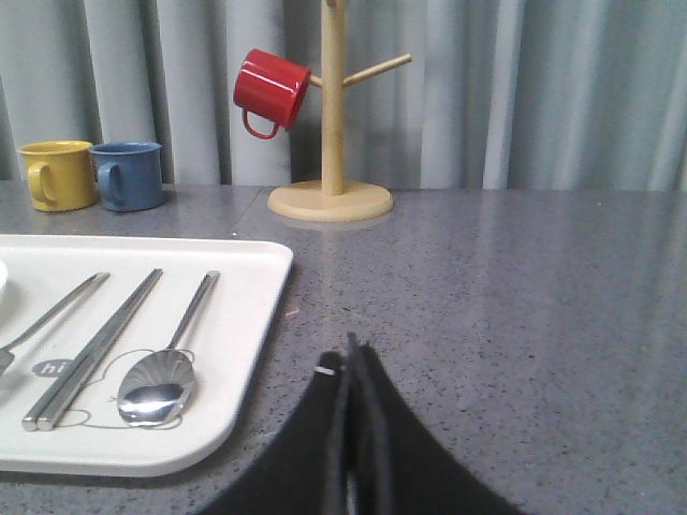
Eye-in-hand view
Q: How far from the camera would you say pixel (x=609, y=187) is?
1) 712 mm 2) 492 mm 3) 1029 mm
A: 1
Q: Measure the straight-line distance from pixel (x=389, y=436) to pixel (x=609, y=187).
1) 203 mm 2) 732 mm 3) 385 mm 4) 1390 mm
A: 2
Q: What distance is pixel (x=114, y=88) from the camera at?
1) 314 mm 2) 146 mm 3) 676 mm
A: 3
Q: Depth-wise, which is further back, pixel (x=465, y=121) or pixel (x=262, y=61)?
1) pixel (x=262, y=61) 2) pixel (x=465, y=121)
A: 2
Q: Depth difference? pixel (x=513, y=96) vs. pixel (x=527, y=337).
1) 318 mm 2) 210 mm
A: 1
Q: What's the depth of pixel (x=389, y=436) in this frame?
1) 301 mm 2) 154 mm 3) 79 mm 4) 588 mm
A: 3
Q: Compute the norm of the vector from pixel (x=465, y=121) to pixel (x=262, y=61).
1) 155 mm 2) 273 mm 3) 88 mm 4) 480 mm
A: 2
